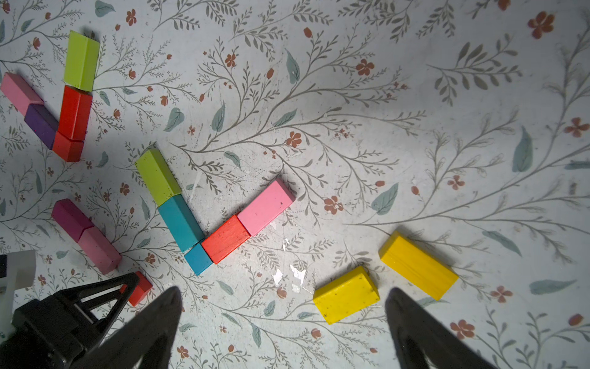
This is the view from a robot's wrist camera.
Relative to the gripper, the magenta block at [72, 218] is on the left.
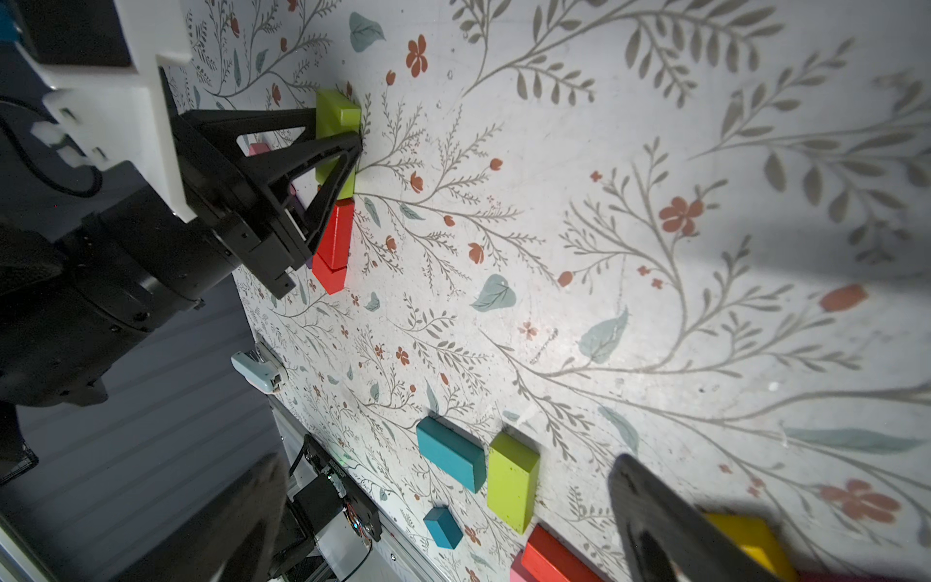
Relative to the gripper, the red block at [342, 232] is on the left.
